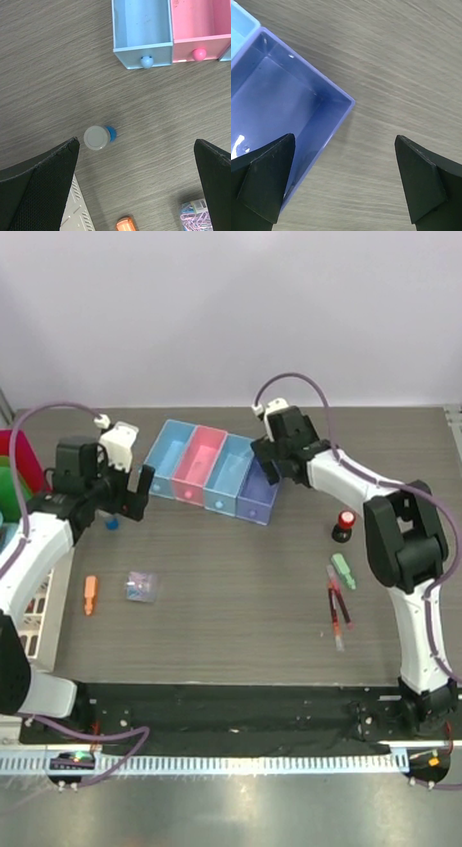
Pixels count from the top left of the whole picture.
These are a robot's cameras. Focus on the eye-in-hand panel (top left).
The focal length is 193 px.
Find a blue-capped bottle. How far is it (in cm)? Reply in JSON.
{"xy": [99, 137], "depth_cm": 24.5}
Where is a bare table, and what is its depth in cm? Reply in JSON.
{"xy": [44, 73], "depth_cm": 32.4}
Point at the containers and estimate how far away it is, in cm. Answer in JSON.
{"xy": [143, 48], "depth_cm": 23.1}
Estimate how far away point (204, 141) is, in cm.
13.7
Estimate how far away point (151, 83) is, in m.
0.31
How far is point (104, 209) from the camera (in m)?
0.30
